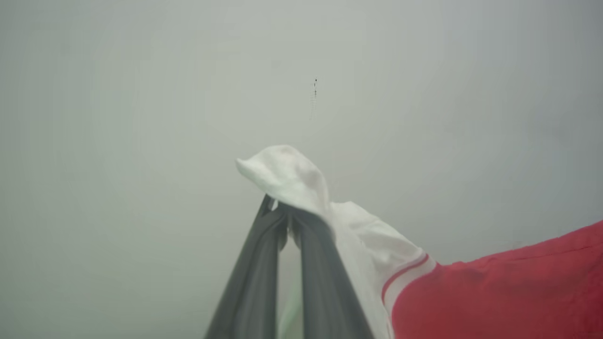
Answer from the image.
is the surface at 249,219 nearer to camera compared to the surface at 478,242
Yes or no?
Yes
